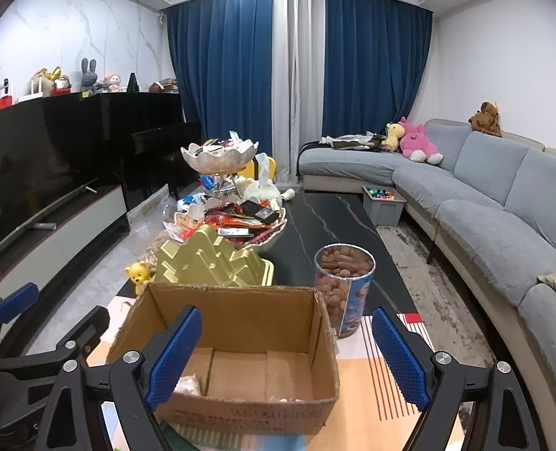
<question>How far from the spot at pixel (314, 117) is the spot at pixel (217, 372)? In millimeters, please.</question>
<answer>Roughly 2569 millimeters.</answer>
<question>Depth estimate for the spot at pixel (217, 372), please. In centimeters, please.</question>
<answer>Looks like 31.7 centimeters.</answer>
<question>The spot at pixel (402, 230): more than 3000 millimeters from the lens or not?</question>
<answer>no</answer>
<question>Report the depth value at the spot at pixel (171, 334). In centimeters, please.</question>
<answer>Estimated at 8.5 centimeters.</answer>
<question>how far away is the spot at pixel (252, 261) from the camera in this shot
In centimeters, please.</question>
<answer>Estimated at 36.6 centimeters.</answer>
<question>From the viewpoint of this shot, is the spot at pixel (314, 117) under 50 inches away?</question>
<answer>no</answer>
